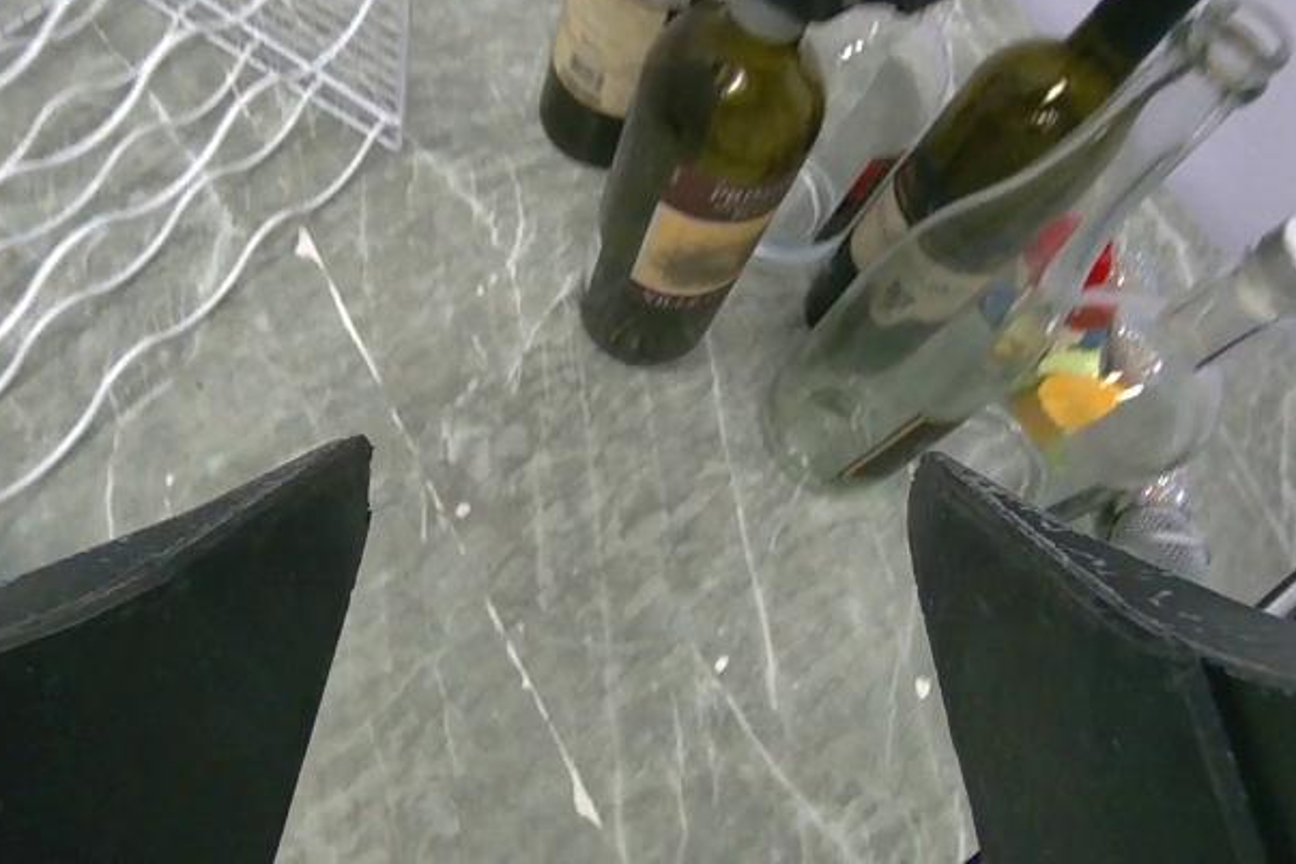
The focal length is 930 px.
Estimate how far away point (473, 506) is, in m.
0.442
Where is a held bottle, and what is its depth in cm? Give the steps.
Position in the image: (703, 177)
Edge pixels: (620, 144), (768, 227)
Span in pixels = √((768 - 620)² + (227 - 144)²) = 170 px
Real span ≈ 7.1 cm
Depth = focal length · real span / span in pixels = 930 · 7.1 / 170 = 38.8 cm
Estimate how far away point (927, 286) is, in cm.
38.3
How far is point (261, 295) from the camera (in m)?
0.460
